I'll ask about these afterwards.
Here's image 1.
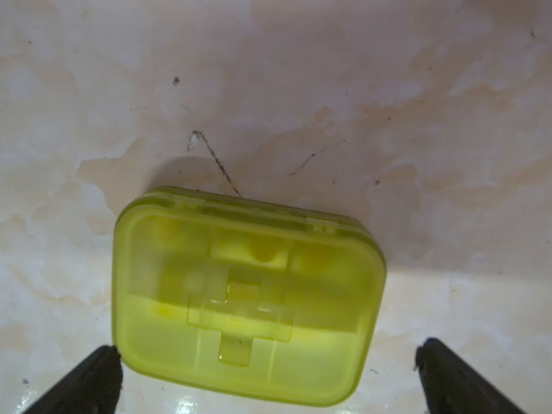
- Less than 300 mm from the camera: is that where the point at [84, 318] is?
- Yes.
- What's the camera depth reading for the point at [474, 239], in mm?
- Around 126 mm.
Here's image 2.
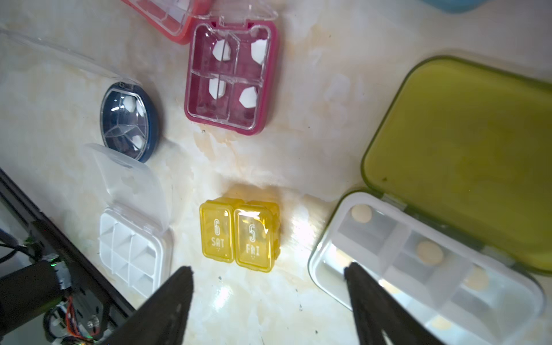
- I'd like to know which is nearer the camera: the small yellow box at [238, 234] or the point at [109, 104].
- The small yellow box at [238, 234].
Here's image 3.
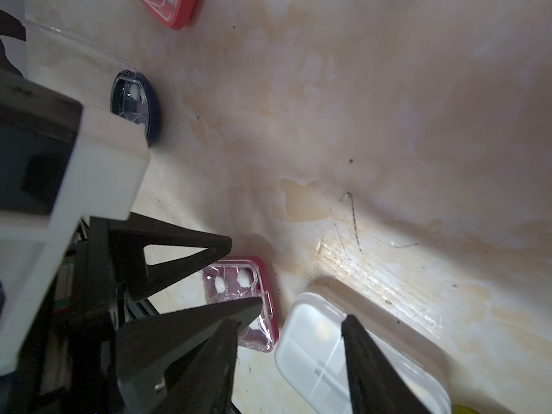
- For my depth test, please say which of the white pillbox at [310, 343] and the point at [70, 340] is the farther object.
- The white pillbox at [310, 343].
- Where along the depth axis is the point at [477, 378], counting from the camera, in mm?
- Around 120 mm.
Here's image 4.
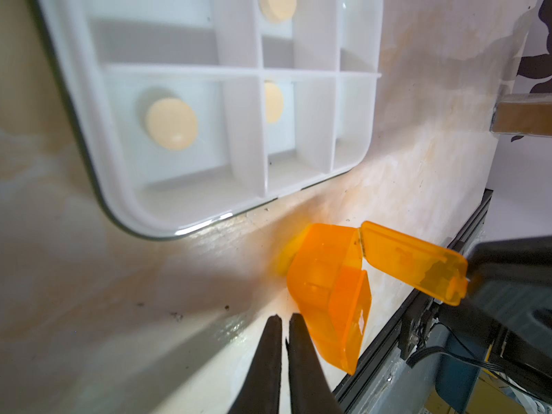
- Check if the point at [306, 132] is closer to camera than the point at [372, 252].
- Yes.
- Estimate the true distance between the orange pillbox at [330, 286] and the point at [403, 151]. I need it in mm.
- Around 118 mm.
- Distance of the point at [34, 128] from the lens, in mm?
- Around 46 mm.
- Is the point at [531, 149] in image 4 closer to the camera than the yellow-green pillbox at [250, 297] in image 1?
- No.
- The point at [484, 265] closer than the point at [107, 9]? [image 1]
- No.
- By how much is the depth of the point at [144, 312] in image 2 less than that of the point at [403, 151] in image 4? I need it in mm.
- 93 mm.
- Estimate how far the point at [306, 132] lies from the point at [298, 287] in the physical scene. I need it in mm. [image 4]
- Around 58 mm.
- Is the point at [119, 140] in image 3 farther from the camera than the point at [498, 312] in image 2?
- No.
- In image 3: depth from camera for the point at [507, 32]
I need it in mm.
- Around 94 mm.
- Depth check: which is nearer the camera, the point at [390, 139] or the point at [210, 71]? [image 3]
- The point at [390, 139].
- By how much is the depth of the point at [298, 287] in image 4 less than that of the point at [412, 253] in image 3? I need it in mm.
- 32 mm.
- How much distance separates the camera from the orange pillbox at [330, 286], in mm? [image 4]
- Around 90 mm.
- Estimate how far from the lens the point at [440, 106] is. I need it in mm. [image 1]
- Around 112 mm.
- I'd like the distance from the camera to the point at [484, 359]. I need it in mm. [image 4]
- Around 259 mm.
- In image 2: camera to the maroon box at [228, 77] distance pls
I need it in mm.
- Around 143 mm.
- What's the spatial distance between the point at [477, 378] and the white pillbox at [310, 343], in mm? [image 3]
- Around 92 mm.
